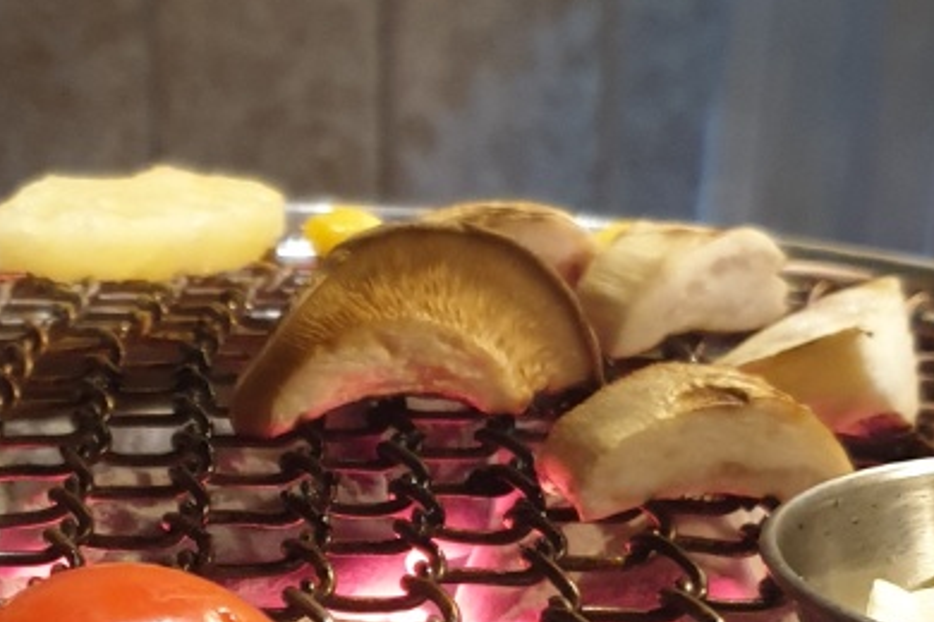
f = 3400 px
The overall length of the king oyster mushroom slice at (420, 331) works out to 1.8 inches.
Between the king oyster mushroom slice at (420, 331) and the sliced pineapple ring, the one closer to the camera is the king oyster mushroom slice.
